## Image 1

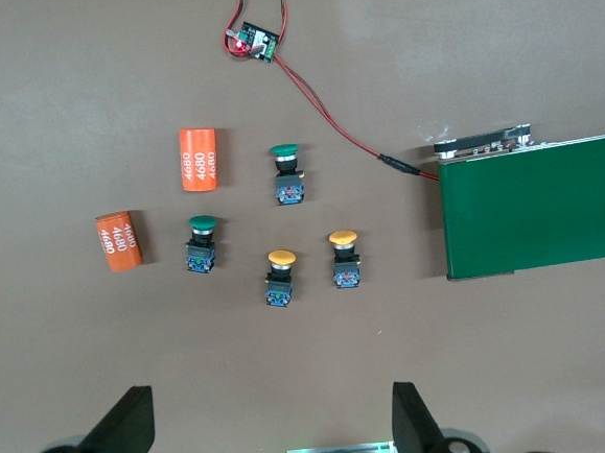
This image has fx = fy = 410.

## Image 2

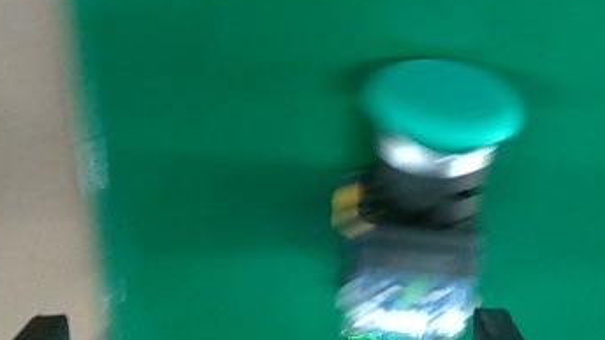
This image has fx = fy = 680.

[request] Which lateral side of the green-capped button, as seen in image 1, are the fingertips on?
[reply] right
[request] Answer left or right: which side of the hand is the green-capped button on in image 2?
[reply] right
